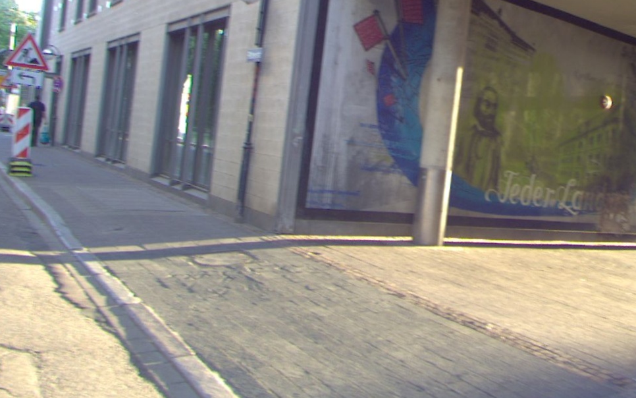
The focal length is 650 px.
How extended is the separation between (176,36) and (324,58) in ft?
21.5

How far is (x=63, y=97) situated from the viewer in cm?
2615

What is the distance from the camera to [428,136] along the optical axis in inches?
379

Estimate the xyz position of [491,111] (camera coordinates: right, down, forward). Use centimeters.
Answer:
(300, -144, 1091)

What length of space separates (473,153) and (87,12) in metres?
16.9

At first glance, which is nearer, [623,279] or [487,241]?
[623,279]

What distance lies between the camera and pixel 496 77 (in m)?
10.9

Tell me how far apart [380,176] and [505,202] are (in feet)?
9.11

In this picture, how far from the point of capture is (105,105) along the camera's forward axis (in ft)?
66.2

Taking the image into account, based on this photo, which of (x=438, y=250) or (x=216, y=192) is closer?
(x=438, y=250)

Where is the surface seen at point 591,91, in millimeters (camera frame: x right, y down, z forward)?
(5410, -2023, 12144)

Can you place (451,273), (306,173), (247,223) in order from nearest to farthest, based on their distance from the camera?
(451,273), (306,173), (247,223)

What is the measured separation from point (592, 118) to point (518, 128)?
84.1 inches

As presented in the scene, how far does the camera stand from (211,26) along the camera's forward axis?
1268cm

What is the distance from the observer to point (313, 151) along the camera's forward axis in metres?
9.32

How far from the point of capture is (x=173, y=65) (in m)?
14.9

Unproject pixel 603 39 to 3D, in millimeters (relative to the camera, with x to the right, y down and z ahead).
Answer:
(5660, -3034, 12106)

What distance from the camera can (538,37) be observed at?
37.0 feet

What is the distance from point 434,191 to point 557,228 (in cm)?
385

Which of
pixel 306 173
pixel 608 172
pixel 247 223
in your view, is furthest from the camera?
pixel 608 172

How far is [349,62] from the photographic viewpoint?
945 centimetres

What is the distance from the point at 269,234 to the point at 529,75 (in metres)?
5.48

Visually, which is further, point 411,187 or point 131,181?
point 131,181
